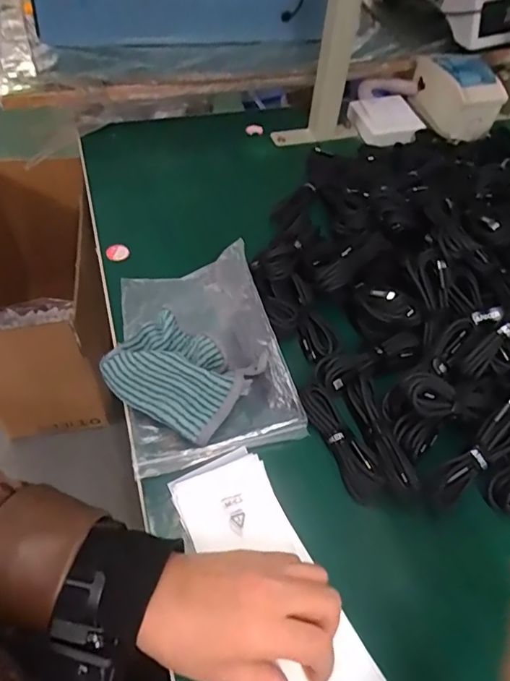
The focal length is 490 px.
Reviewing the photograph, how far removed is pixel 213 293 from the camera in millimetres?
499

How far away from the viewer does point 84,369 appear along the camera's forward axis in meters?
1.031

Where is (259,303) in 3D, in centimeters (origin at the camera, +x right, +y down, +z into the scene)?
(0.4, -3.5, 45.4)

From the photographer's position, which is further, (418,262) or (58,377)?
(58,377)

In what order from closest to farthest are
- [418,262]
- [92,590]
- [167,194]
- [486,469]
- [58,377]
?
[92,590], [486,469], [418,262], [167,194], [58,377]

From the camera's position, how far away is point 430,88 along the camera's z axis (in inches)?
28.84

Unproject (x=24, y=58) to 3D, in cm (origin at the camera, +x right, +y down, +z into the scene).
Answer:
(-32.1, -39.2, 67.8)

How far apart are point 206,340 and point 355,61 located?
502mm

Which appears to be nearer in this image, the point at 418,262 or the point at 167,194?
the point at 418,262

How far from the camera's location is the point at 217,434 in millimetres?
417

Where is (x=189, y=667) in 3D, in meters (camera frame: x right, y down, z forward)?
(-0.037, 0.187, 0.278)

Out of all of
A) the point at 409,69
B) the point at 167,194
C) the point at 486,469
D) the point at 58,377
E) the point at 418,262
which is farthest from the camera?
the point at 58,377

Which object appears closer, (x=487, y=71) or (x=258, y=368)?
(x=258, y=368)

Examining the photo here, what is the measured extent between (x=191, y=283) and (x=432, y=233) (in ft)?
0.810

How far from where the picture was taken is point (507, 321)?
417 millimetres

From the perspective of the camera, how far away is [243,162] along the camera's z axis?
66.2 centimetres

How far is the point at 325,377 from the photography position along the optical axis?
1.442 feet

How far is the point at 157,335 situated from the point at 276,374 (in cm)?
11.8

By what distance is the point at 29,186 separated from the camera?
3.677ft

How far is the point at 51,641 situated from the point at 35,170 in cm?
106.2

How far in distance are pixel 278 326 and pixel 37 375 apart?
720 mm

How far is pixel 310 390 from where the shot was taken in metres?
0.432

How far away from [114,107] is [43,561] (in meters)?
0.572
